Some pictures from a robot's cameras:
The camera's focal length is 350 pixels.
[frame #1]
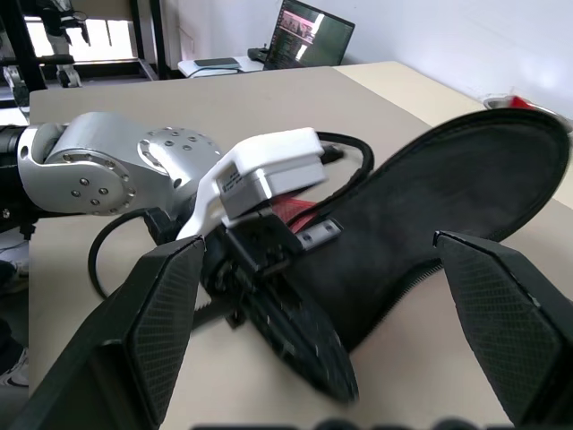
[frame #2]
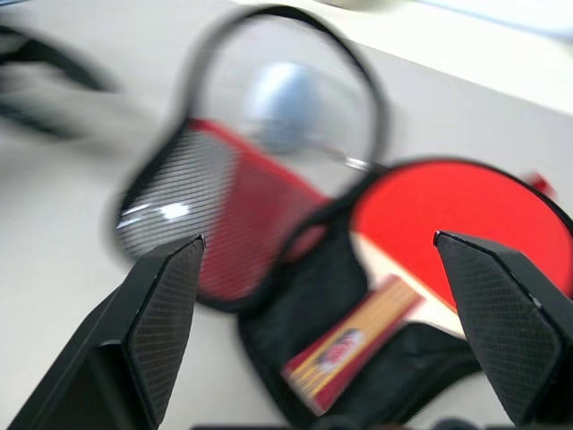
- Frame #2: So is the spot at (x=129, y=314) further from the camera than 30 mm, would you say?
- yes
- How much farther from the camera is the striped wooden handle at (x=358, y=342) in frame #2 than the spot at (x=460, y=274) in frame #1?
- 131 mm
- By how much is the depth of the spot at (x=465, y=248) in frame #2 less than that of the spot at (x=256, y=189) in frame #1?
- 61 mm
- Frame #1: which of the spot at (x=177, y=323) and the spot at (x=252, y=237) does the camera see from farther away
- the spot at (x=252, y=237)
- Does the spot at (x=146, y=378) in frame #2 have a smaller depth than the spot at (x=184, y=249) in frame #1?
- yes
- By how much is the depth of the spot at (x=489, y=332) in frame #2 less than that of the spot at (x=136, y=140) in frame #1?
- 148 mm
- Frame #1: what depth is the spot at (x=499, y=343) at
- ~74 mm
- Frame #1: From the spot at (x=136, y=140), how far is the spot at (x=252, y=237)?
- ~104 mm
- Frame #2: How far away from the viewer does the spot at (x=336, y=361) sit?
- ~216 mm
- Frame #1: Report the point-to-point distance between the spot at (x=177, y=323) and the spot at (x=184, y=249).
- ~18 mm
